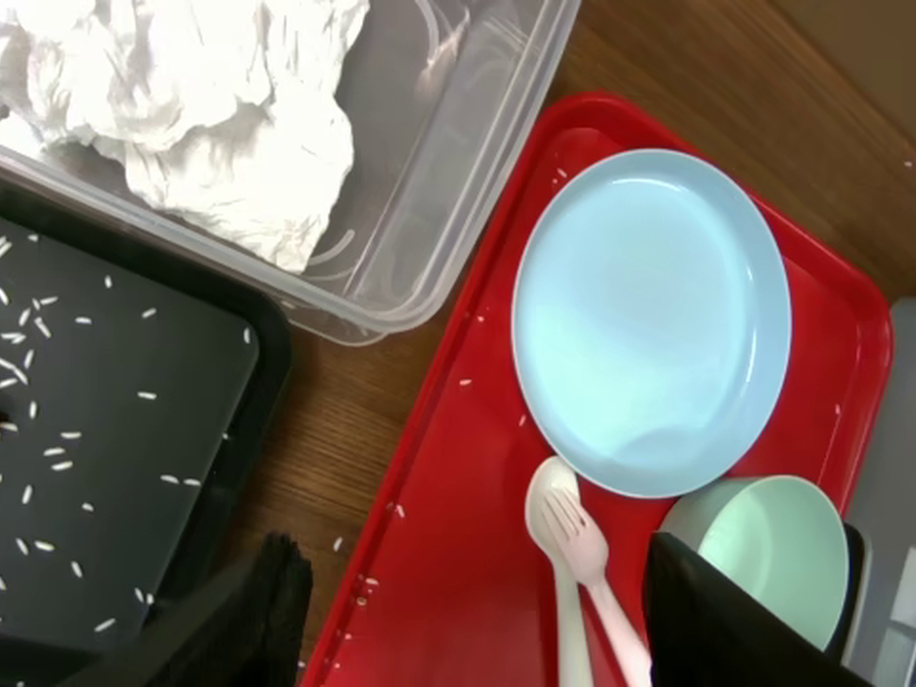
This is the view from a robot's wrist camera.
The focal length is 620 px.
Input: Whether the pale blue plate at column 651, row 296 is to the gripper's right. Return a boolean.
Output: True
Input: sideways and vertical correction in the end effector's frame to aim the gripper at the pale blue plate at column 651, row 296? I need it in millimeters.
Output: The gripper should go 98 millimeters right and 56 millimeters down.
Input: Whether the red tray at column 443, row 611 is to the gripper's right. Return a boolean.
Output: False
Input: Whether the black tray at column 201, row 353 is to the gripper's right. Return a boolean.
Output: False
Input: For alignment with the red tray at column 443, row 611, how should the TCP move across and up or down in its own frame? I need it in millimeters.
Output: The alignment correction needed for the red tray at column 443, row 611 in the tool frame is 16 millimeters left and 178 millimeters down.
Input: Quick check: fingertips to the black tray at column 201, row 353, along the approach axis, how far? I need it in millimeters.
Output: 160 millimeters in the pointing direction.
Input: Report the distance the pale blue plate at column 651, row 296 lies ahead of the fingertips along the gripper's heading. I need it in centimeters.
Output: 25.4 centimeters.
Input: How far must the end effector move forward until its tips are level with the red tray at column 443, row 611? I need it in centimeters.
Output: The red tray at column 443, row 611 is 14.4 centimeters ahead.
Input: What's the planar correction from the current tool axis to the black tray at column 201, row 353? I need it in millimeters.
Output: Aligning the claw with the black tray at column 201, row 353 in the gripper's frame takes 115 millimeters left and 45 millimeters down.
